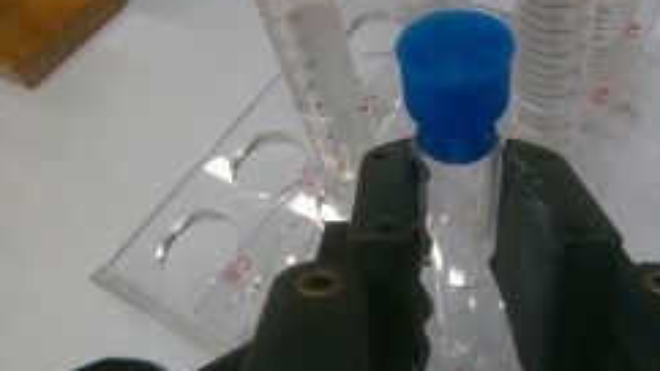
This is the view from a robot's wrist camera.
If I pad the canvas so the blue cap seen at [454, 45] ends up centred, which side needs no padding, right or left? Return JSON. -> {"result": "left"}
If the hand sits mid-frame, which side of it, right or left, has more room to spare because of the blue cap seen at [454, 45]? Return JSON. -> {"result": "left"}
